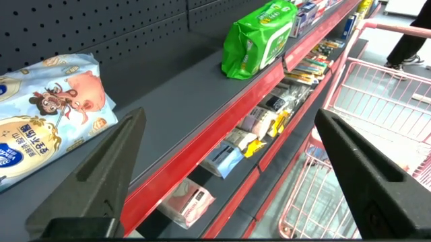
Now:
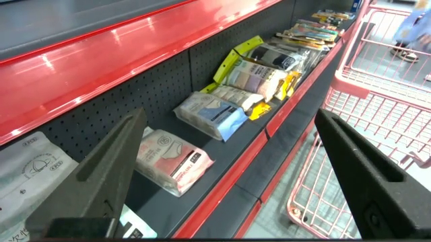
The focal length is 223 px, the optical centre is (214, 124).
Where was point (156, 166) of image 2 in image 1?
[168, 204]
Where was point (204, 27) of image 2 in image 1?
[209, 147]
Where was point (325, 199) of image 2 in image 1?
[313, 216]
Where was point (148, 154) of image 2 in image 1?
hidden
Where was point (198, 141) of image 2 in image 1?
[201, 177]
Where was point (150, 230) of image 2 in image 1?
out of view
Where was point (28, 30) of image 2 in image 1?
hidden
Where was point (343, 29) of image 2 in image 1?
[332, 60]
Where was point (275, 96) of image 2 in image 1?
[267, 133]
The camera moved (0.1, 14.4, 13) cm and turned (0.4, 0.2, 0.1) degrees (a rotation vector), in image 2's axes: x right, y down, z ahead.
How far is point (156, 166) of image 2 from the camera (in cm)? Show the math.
Match in image 1: (168, 204)
Lens distortion: small
Corrected for the turn = (168, 204) rotated by (-0.4, -0.2, -0.1) degrees = (167, 206)
Disparity in y = 206 - 166 = 40 px
Pixels from centre = 206 - 124 = 82 px
Depth = (focal length * move down - pixels from centre * move ahead) / disparity = (223 * 14.4 - 82 * 13) / 40 = (3211.2 - 1066) / 40 = 2145.2 / 40 = 53.6 cm
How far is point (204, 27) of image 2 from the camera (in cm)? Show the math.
Match in image 1: (209, 147)
Lens distortion: small
Corrected for the turn = (209, 147) rotated by (-0.4, -0.2, -0.1) degrees = (208, 149)
Disparity in y = 149 - 27 = 122 px
Pixels from centre = 149 - 124 = 25 px
Depth = (focal length * move down - pixels from centre * move ahead) / disparity = (223 * 14.4 - 25 * 13) / 122 = (3211.2 - 325) / 122 = 2886.2 / 122 = 23.7 cm
